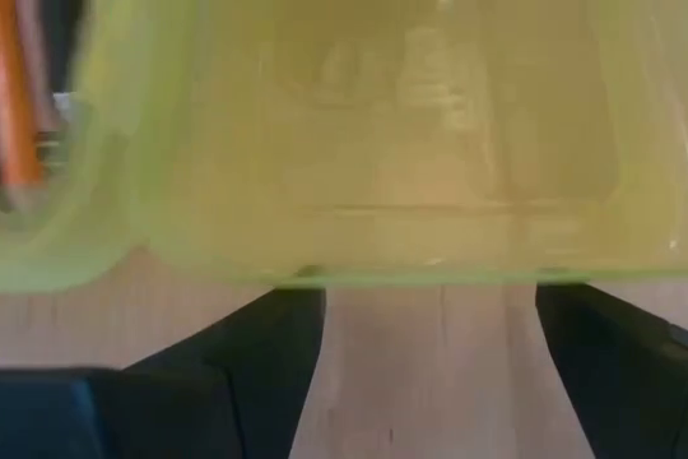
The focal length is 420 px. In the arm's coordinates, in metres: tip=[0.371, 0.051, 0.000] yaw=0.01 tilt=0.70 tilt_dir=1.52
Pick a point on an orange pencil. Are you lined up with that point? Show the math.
Orange pencil: pixel (19, 167)
Spot straight below the gripper: (430, 303)
Offset right in the image ≈ -0.108 m
Offset up in the image ≈ 0.031 m
Image right, in the arm's axes = (cos(yaw), sin(yaw)) = (cos(0.01), sin(0.01)) = (1.000, 0.010)
Image up, in the arm's axes = (-sin(yaw), cos(yaw)) = (-0.010, 1.000)
Move = offset right · image right + offset up · image up = -0.108 · (1.000, 0.010) + 0.031 · (-0.010, 1.000) = (-0.108, 0.030) m
Goal = tip + move = (0.371, 0.051) + (-0.108, 0.030) = (0.263, 0.081) m
Distance to move = √((-0.108)² + 0.030²) = 0.112 m
Lined up (within 0.02 m)? 0.112 ≥ 0.02, so no
